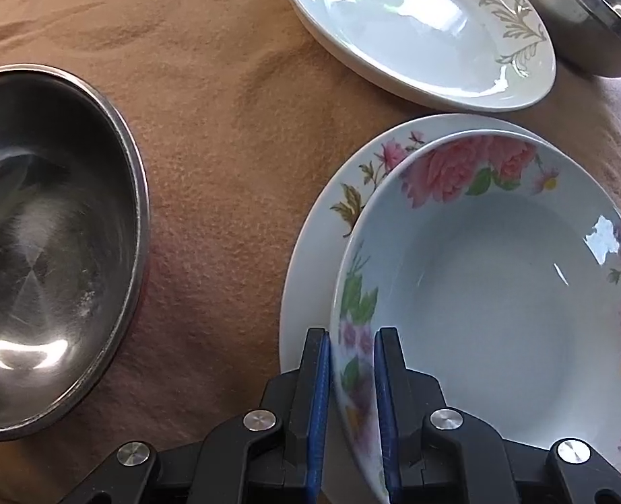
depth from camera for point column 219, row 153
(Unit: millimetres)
around 169 mm
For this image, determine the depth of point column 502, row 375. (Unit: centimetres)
around 16.3 cm
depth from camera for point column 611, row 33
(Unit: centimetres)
around 19.1 cm
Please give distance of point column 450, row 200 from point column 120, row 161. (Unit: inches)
around 4.9 in
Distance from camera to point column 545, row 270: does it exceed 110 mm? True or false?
true
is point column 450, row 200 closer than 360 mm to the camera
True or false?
true
